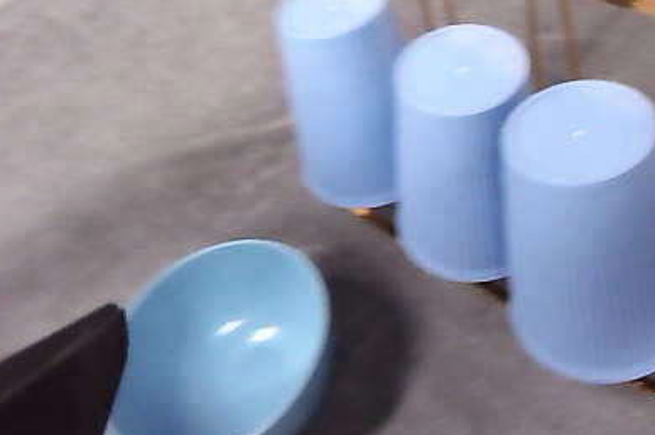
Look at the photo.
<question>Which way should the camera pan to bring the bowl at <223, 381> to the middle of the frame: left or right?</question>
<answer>left</answer>
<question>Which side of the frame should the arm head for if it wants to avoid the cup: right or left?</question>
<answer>left</answer>
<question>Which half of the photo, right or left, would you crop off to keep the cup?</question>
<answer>left</answer>
